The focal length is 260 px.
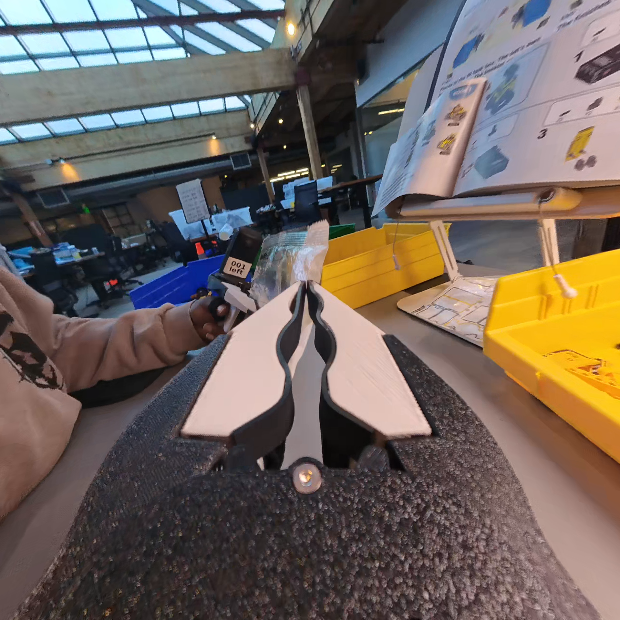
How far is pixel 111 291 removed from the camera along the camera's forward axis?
4334 millimetres

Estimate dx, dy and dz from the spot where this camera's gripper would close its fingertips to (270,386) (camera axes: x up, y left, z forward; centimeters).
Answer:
(-3.7, 1.2, -7.7)

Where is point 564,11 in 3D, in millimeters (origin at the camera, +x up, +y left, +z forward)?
(272, -232, 237)

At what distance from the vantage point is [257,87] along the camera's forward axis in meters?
4.58

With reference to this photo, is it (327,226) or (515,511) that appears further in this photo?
(327,226)

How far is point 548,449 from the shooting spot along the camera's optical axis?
196 millimetres

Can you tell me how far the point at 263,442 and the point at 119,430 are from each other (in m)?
0.37

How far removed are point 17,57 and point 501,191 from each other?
7396mm

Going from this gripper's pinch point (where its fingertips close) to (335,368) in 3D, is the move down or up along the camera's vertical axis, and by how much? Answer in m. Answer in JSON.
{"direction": "down", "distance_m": 0.033}

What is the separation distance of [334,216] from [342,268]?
13.866 ft

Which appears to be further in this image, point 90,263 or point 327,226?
point 90,263

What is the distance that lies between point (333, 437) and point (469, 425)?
0.04m

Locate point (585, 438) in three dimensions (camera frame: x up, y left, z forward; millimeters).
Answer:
(-97, -208, 196)

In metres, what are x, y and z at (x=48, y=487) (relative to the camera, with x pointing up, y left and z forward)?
(-0.185, 0.272, 0.271)

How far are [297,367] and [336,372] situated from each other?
292 mm

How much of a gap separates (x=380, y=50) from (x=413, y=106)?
5.96 metres

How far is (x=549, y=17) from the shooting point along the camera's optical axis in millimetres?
246

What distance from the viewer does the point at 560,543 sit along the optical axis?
149mm

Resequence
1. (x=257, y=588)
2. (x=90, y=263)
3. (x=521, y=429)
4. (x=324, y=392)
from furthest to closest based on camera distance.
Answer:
(x=90, y=263) → (x=521, y=429) → (x=324, y=392) → (x=257, y=588)

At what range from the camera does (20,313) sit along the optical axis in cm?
35.3

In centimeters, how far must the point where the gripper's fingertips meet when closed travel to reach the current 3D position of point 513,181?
22.3

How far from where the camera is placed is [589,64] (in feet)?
0.66

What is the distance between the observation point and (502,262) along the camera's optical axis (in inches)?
88.59

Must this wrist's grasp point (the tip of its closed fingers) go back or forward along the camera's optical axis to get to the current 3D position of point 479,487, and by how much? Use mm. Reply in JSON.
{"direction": "back", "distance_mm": 99}

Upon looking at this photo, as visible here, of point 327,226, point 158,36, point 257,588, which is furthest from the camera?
point 158,36

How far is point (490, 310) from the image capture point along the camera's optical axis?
0.25 metres

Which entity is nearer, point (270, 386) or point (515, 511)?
point (515, 511)
